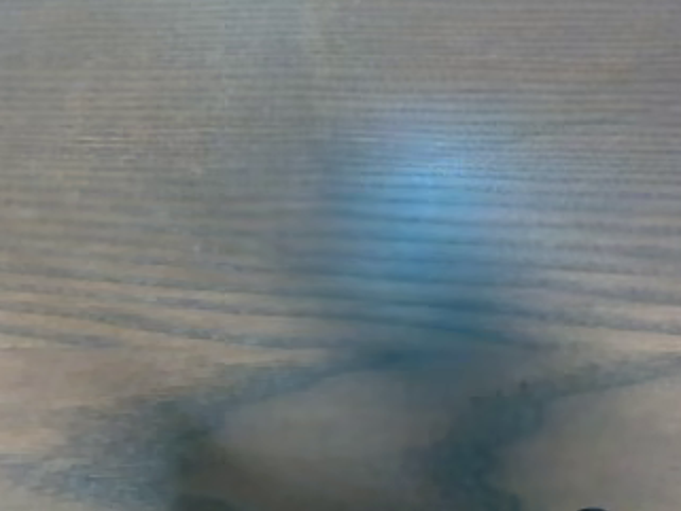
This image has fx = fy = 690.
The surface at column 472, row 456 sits 19 cm from the camera.
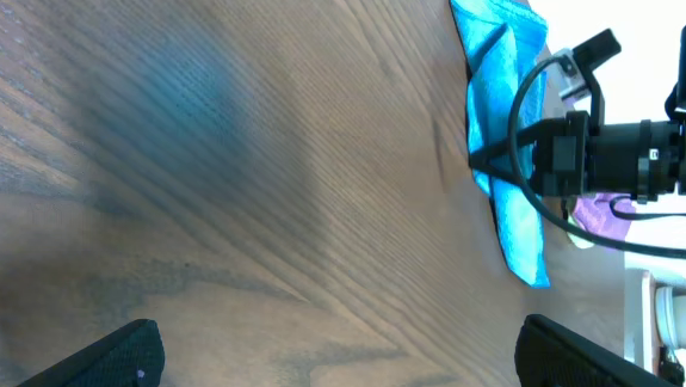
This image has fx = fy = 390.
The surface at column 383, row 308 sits 27 cm from the camera.
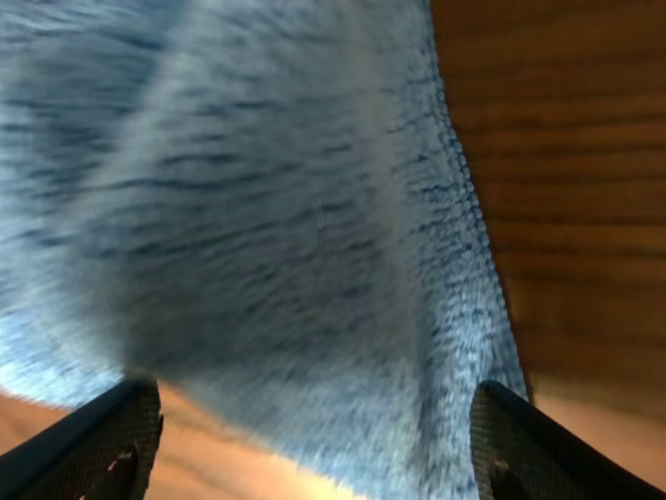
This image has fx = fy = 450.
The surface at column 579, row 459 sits 6 cm from the camera.
